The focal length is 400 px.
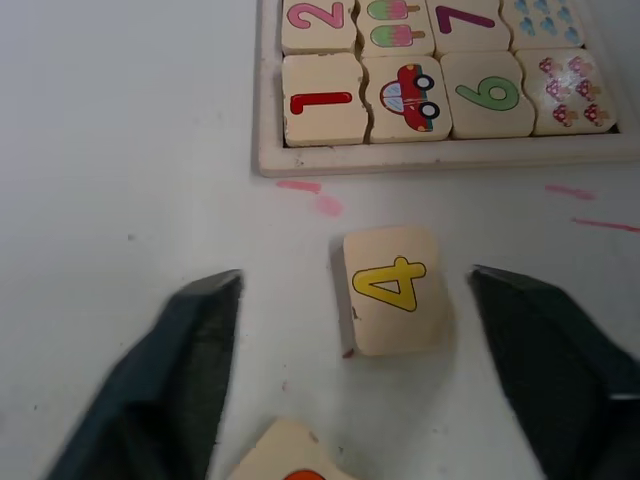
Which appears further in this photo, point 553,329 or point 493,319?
point 493,319

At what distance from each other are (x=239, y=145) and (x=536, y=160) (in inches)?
3.87

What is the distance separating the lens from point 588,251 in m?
0.12

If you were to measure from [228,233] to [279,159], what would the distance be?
29 millimetres

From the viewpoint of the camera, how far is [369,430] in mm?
100

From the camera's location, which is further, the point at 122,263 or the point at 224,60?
the point at 224,60

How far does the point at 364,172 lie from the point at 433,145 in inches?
0.95

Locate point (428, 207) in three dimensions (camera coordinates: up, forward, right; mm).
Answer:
(10, 124, 34)

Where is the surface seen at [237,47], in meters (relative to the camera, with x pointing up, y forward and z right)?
(0.074, 0.151, -0.031)

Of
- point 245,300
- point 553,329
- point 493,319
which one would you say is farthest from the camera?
point 245,300

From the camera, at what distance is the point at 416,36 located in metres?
0.14

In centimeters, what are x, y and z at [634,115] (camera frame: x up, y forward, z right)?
(4.3, 13.4, 10.9)

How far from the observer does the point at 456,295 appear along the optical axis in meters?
0.11

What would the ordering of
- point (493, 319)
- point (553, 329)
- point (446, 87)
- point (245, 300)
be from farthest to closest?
point (446, 87) > point (245, 300) > point (493, 319) > point (553, 329)

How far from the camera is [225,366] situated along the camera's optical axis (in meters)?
0.08

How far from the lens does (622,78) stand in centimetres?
14.0

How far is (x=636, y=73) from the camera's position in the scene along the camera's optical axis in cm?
14.2

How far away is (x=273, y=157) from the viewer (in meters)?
0.13

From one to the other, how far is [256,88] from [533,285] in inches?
4.36

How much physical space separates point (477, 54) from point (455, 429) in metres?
0.12

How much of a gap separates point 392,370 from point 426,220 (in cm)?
4.6

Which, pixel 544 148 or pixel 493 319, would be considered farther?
pixel 544 148

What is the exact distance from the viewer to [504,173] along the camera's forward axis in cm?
12.7
